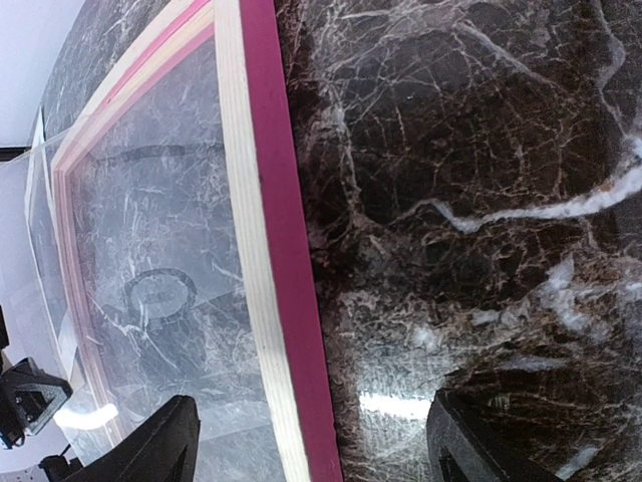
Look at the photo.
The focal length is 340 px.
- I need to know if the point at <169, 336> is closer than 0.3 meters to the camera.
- Yes.
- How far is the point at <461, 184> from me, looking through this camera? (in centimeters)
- 8.5 centimeters.
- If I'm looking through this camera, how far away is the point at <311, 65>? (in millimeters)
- 108 millimeters.
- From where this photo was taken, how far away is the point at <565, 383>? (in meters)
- 0.071 meters.
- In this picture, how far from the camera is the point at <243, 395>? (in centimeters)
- 15.6 centimeters.
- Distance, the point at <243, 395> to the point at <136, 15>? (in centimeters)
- 25.5 centimeters.
